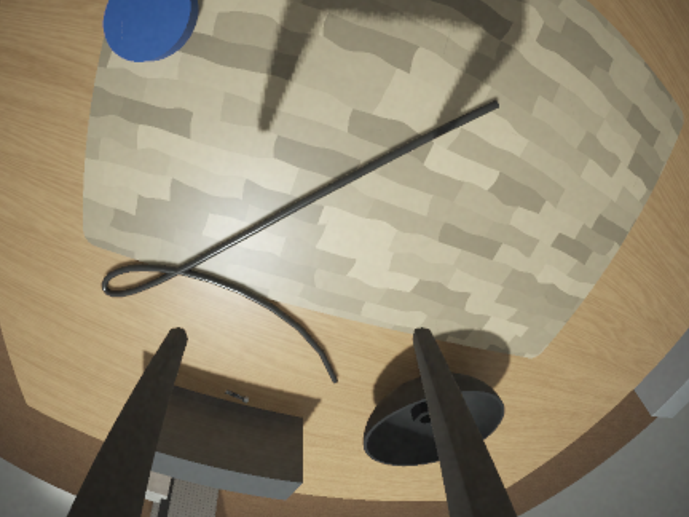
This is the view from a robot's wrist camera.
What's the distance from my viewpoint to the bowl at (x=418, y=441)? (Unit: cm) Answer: 31.6
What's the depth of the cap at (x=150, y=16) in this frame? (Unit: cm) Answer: 12.2
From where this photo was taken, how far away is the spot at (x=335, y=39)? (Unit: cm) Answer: 15.1
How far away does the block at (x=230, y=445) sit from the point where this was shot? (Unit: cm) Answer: 25.3
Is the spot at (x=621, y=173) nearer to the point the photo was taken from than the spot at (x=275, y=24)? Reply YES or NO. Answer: NO
